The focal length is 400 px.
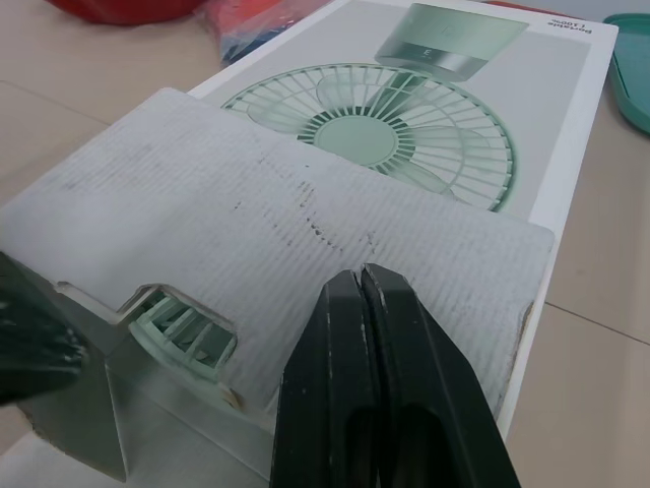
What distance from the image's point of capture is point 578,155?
0.455ft

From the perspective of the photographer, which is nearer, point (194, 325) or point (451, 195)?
point (194, 325)

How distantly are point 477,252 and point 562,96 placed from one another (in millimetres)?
98

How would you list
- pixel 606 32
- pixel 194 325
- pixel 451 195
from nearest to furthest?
pixel 194 325, pixel 451 195, pixel 606 32

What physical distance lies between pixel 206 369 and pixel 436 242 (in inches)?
2.74

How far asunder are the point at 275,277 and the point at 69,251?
0.061 m

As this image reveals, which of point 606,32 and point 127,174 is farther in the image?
point 606,32

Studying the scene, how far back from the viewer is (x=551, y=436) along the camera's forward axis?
0.159m

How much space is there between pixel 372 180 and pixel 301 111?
4.9 centimetres

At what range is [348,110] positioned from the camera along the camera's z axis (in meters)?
0.158

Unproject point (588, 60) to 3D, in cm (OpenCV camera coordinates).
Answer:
(11.8, -8.4, 18.0)

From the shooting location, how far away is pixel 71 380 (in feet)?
0.275

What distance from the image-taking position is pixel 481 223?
0.386ft

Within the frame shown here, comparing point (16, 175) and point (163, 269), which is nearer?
point (163, 269)

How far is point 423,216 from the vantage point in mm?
120

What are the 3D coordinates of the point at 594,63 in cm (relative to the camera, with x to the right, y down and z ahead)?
(12.0, -8.2, 17.8)

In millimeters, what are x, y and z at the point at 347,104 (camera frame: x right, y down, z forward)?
(8, -57, 161)

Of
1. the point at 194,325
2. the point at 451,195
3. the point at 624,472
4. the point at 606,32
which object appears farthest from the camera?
the point at 606,32

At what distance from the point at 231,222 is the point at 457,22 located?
0.168 m

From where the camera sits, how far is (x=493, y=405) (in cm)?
8.4

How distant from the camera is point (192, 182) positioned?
129mm

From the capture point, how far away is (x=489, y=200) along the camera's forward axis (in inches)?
4.91

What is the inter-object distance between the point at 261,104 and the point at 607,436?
0.631 ft
